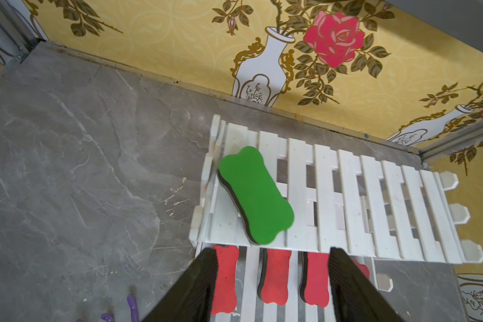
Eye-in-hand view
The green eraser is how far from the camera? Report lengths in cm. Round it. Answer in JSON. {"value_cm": 15}
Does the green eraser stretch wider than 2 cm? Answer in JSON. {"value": true}
